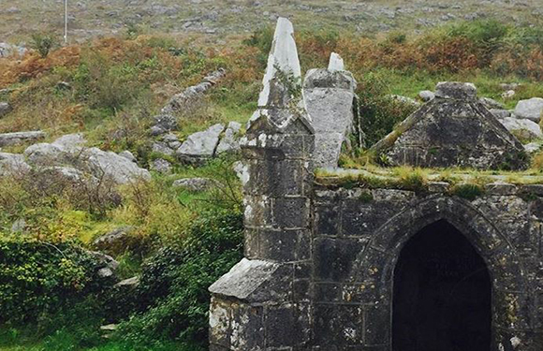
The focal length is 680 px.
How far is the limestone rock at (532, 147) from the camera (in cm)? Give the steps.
Edges: (525, 149), (541, 146)
Physical size ≈ 24.3 cm
Apparent size = √((541 − 525)² + (149 − 146)²) = 16 px
Distance = focal length × physical size / apparent size = 680 × 24.3 / 16 = 1032.8 cm
